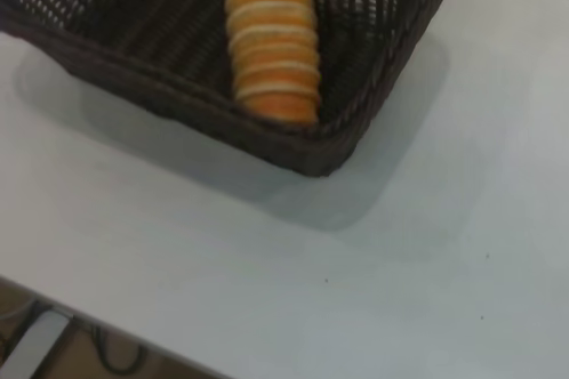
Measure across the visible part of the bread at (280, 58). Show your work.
Real size ≈ 6.1 cm
Opposite edges: (231, 58), (319, 58)
Size in pixels = 319 - 231 = 88 px
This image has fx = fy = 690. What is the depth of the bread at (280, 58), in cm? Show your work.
Depth = focal length * real size / size in pixels = 690 * 6.1 / 88 = 47.8 cm
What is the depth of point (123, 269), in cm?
46.5
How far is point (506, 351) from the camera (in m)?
0.441
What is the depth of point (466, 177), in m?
0.497
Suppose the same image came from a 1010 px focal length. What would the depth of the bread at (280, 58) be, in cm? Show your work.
Depth = focal length * real size / size in pixels = 1010 * 6.1 / 88 = 70.0 cm
